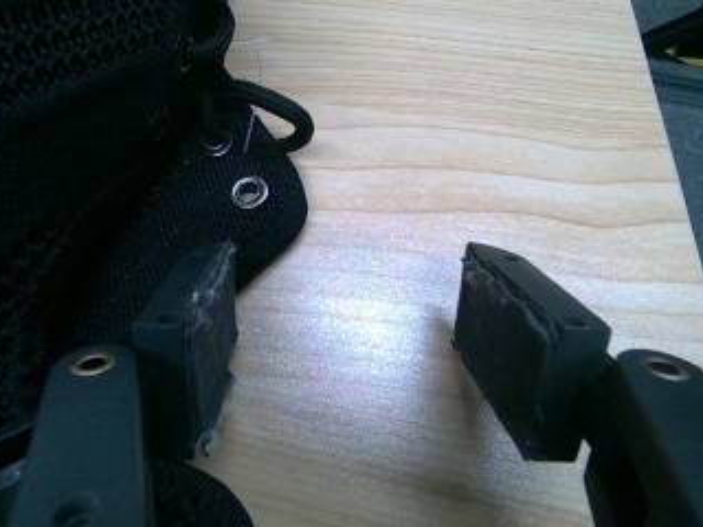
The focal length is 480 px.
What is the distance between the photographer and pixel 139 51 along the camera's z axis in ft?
0.296

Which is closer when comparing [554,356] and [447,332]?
[554,356]

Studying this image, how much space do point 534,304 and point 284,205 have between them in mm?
67

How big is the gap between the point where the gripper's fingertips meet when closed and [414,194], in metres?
0.036

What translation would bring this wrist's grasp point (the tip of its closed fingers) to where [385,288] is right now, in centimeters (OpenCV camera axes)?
(0.9, 0.0, 0.4)

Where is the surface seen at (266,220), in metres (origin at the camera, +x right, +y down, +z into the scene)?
(-0.021, -0.011, 0.117)

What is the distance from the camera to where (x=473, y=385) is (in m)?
0.108

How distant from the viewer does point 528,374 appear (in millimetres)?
75

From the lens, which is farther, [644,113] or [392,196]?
[644,113]

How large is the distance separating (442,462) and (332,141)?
0.290 ft

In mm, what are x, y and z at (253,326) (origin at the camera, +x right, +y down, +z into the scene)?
(-23, 15, 110)

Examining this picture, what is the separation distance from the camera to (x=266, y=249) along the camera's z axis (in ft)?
0.376

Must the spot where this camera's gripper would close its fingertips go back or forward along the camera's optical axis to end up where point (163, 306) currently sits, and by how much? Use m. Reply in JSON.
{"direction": "back", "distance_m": 0.044}

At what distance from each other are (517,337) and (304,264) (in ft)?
0.186

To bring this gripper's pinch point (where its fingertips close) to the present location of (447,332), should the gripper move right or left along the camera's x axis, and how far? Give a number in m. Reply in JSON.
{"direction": "right", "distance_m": 0.023}

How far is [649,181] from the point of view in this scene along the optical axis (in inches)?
5.46

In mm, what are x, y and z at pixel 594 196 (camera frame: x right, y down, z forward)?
(65, -18, 135)

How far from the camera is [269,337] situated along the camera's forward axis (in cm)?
10.9

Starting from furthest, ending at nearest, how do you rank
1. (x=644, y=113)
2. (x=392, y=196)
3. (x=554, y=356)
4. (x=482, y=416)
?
(x=644, y=113)
(x=392, y=196)
(x=482, y=416)
(x=554, y=356)

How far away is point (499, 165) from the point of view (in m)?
0.138

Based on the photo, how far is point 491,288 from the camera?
0.085m

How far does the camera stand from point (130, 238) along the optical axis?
10.8 centimetres

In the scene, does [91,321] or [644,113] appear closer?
[91,321]

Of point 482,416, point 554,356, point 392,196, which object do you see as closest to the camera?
point 554,356

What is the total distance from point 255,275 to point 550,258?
7.4 centimetres

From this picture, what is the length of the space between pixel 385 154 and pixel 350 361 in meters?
0.061

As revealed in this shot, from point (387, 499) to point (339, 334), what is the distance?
0.116 ft
